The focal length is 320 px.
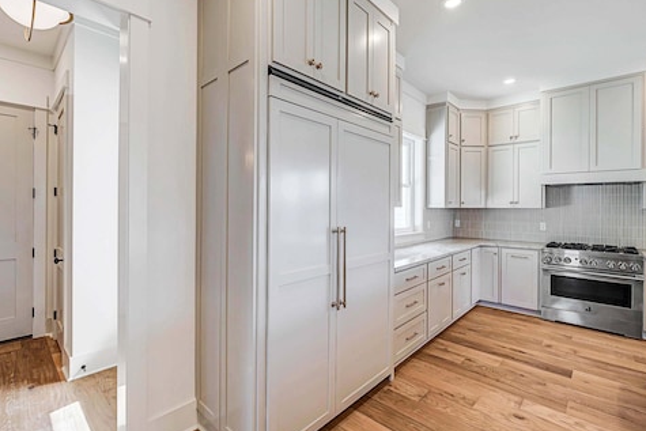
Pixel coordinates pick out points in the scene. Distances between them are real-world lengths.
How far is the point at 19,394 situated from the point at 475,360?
3.55 m

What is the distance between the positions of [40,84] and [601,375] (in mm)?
5791

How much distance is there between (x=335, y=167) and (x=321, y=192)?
0.19 metres

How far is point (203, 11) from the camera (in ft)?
6.35

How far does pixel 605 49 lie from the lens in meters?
2.98

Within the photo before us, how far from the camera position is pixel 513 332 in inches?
138

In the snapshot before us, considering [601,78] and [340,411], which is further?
[601,78]

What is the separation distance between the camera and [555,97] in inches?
150

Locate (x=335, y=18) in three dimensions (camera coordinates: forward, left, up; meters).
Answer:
(1.89, -0.08, 1.18)

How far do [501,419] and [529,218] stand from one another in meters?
3.21

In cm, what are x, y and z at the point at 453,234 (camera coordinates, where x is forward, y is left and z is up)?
(507, -210, -29)

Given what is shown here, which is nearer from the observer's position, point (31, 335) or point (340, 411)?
point (340, 411)

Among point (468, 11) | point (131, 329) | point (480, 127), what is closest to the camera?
point (131, 329)

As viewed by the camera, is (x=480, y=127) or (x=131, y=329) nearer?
(x=131, y=329)

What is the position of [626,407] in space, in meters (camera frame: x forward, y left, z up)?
(2.19, -2.11, -1.33)

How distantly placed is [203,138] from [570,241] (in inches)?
181

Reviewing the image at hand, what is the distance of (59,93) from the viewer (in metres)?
3.02

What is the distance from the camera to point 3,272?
3314mm

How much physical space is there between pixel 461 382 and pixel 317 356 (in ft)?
4.63

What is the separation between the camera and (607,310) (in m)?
3.40

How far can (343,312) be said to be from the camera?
6.63 feet

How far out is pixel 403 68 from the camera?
10.5ft

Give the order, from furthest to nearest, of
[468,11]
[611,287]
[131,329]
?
[611,287], [468,11], [131,329]
